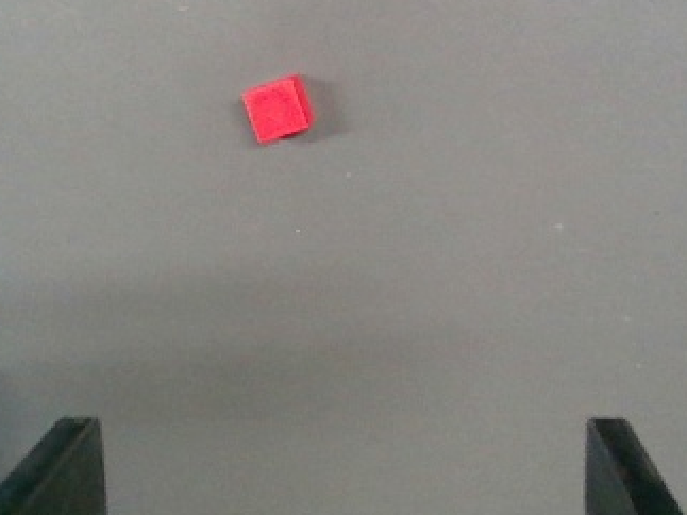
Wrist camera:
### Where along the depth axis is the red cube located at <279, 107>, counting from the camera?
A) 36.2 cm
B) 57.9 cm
B

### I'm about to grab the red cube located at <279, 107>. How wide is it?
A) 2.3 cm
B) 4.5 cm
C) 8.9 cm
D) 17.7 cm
B

